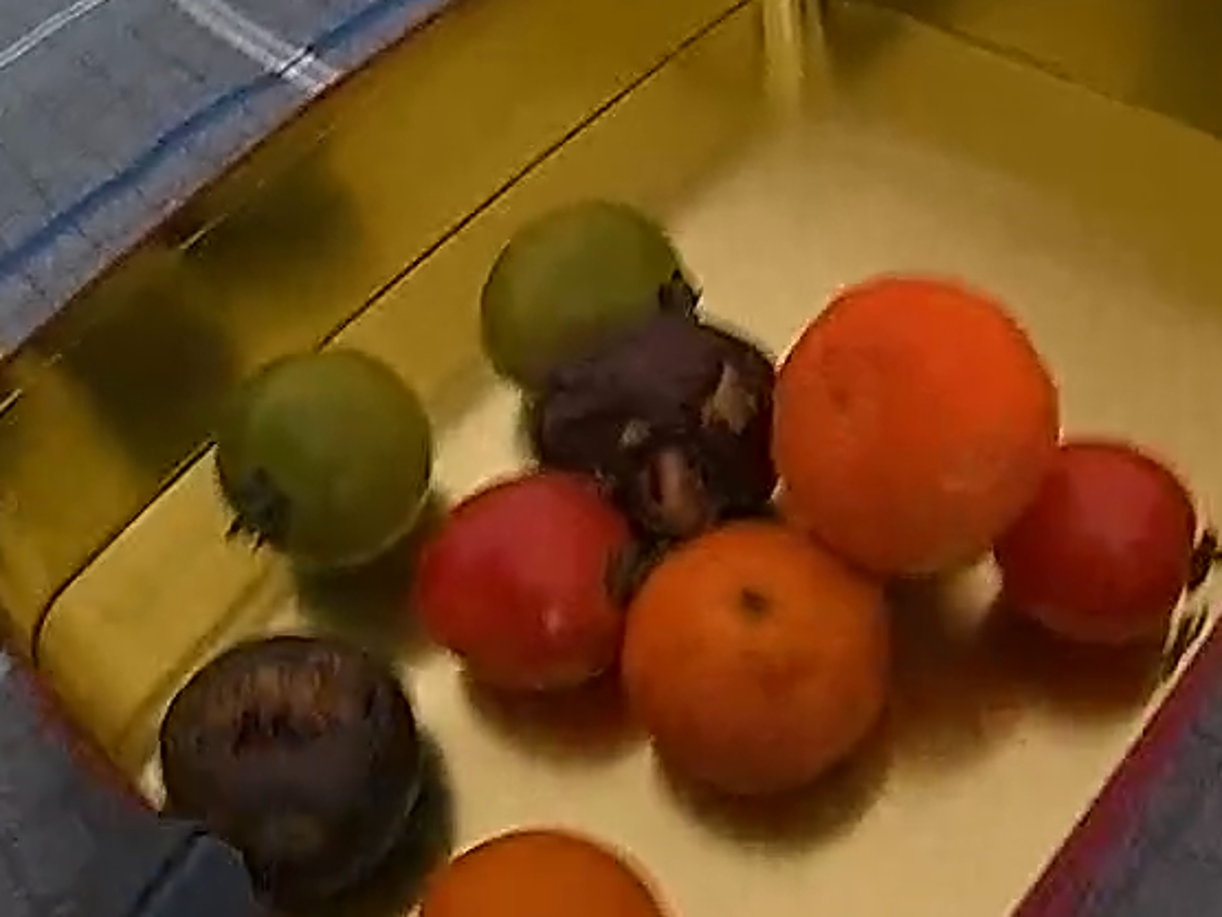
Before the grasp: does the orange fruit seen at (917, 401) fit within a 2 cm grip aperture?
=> Nope
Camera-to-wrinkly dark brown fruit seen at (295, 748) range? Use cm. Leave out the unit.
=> 17.2
